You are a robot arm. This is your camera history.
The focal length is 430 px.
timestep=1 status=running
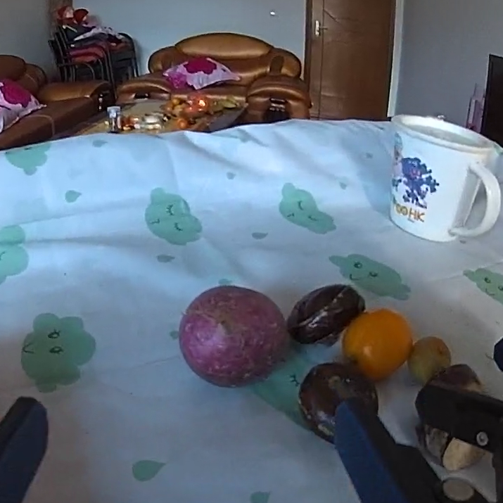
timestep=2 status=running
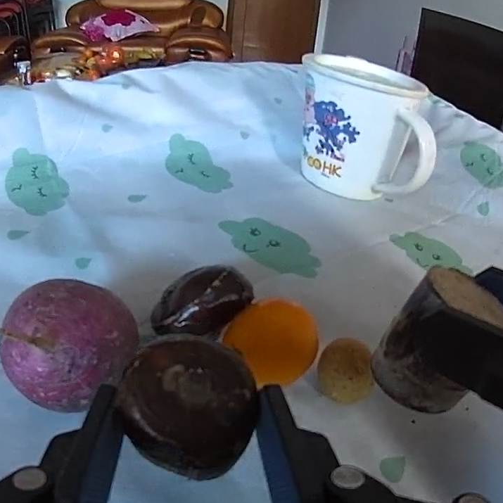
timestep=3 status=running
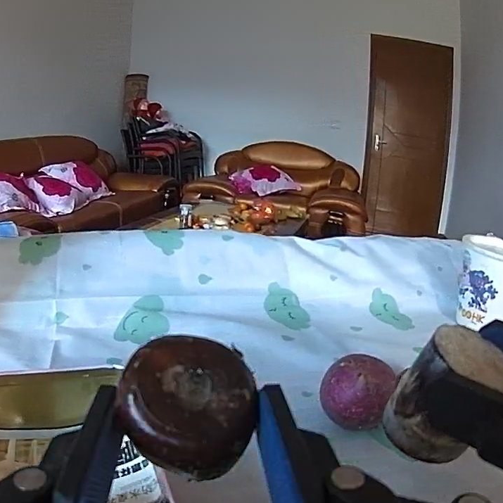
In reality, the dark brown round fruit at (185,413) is 37 millimeters wide.
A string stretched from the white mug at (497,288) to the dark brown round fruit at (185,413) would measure 410 millimeters.
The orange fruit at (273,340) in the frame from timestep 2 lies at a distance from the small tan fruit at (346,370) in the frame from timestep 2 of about 34 millimeters.
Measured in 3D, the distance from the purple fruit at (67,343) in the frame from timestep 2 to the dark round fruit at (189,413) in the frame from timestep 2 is 50 millimeters.
